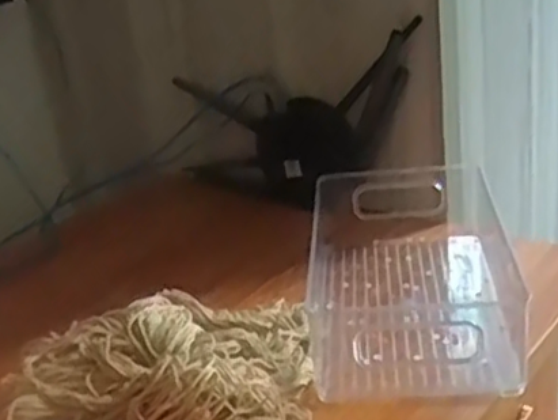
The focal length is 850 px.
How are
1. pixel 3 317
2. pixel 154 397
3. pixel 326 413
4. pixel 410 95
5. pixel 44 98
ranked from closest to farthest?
1. pixel 154 397
2. pixel 326 413
3. pixel 410 95
4. pixel 3 317
5. pixel 44 98

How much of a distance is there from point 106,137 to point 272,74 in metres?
0.275

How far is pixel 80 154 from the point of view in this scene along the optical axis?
1102 millimetres

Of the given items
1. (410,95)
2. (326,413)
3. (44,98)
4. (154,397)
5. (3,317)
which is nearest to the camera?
(154,397)

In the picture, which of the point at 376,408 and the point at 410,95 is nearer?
the point at 376,408

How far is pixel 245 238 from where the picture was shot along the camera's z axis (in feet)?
2.994

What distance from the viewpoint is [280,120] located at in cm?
90.2

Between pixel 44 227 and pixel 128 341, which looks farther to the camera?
pixel 44 227

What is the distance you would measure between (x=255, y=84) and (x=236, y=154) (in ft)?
0.259

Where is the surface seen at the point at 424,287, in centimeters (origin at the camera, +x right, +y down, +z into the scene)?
(12.4, 6.6, 72.4)

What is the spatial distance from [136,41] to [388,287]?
1.530 feet

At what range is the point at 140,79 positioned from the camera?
1.027m

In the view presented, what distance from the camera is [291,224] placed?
886mm

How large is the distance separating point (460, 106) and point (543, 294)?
0.201 meters

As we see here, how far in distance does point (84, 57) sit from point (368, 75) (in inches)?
15.90

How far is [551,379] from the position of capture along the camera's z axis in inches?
30.49

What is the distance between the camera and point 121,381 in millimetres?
541

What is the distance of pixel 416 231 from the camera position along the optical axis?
0.807 meters

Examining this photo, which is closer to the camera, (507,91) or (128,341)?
(128,341)

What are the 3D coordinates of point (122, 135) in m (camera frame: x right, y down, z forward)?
(-0.196, -0.094, 1.067)

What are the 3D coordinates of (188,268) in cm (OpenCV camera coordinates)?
(-9.9, 6.4, 92.6)

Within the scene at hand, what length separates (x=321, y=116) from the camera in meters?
0.875

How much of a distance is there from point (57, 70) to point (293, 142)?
37.1cm
